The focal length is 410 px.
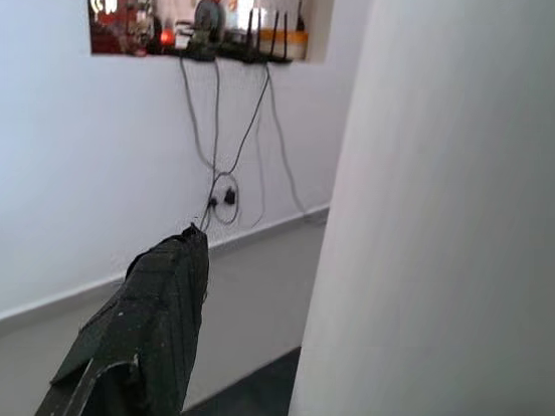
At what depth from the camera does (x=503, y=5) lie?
2.59 inches

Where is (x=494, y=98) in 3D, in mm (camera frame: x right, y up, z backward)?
(27, 14, -50)

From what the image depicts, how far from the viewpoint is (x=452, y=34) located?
7.0 centimetres

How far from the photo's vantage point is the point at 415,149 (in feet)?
0.179

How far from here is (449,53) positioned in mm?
70

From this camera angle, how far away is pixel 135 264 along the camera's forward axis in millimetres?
88

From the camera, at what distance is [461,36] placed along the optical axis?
0.069 meters

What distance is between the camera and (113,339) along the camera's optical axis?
65 millimetres

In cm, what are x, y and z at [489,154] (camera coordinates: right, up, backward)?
(2.6, 0.7, -5.0)

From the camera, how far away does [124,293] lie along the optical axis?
77 mm

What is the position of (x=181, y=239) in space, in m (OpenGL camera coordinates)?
(-0.023, -0.008, -0.098)

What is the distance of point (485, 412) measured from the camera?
0.200 ft
